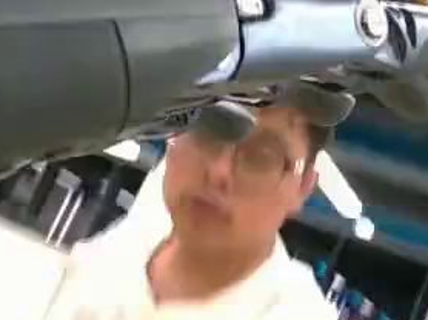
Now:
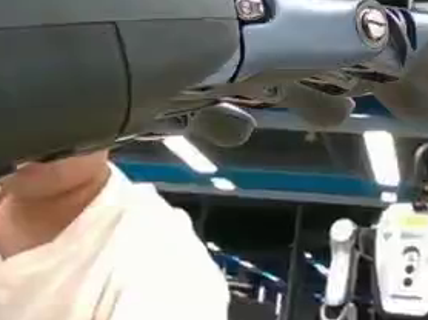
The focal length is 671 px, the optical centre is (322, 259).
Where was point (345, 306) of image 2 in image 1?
out of view
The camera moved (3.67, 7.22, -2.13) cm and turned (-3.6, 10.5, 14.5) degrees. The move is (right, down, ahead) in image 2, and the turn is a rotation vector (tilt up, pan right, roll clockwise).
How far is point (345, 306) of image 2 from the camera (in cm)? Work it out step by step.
Same point in image 1: out of view, so can't triangulate
Estimated depth ≈ 225.3 cm
